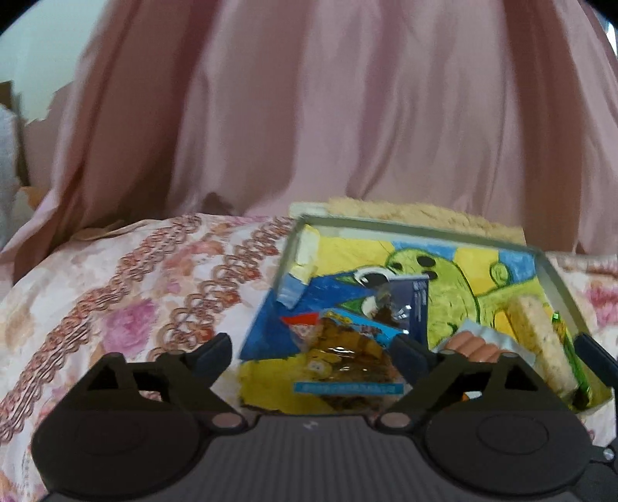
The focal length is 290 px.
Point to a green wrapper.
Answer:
(570, 347)

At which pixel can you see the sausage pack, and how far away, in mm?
(477, 345), 200 mm

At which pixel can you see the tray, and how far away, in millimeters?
(417,226), 351 millimeters

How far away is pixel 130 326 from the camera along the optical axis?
0.778 ft

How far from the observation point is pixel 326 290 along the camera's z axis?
0.299 meters

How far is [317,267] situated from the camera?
326mm

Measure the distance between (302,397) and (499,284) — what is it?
11.18 inches

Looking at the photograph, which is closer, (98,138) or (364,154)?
(98,138)

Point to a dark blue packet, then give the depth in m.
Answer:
(415,304), 0.269 m

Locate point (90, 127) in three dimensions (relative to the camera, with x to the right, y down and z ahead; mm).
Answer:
(-332, -211, 293)

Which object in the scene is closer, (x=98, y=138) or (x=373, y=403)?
(x=373, y=403)

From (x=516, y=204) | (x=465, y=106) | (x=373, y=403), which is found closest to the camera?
(x=373, y=403)

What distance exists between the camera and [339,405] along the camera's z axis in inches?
6.92

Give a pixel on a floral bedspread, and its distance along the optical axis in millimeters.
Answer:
(115, 293), 309 millimeters

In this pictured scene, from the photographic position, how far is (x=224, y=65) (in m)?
0.334

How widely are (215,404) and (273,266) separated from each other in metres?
0.276

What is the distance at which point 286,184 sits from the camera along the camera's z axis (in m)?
0.539

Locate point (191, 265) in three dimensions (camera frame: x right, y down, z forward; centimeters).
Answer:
(-13.6, -0.2, 30.4)

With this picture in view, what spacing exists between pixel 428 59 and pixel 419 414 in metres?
0.491

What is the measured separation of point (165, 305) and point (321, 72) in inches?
17.67

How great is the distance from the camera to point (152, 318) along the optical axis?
0.790 ft

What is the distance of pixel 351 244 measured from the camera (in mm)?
357

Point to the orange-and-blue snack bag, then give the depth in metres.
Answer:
(347, 356), 0.203 metres
